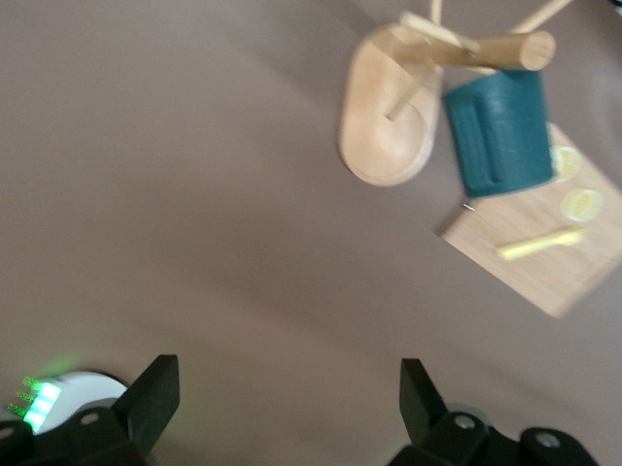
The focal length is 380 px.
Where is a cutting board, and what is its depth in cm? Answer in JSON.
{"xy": [556, 276], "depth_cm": 70.2}
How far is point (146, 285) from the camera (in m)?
0.619
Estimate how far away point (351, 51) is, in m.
0.507
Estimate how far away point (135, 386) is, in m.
0.124
